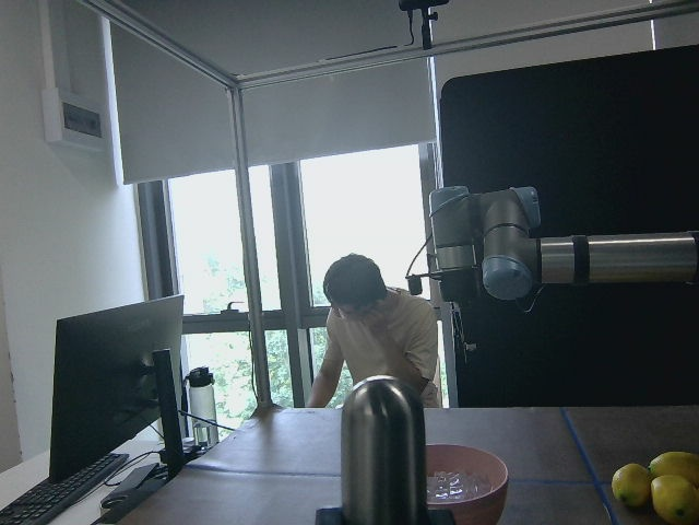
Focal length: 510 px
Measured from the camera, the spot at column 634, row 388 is 201.6 centimetres away.
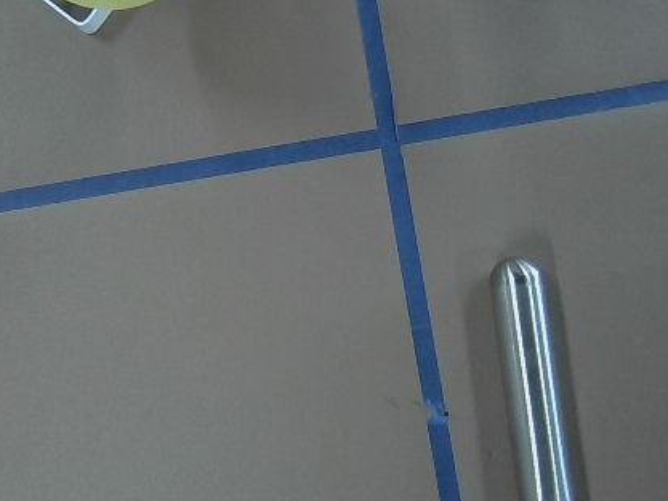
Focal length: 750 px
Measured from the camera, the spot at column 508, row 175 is 36.4 centimetres away.
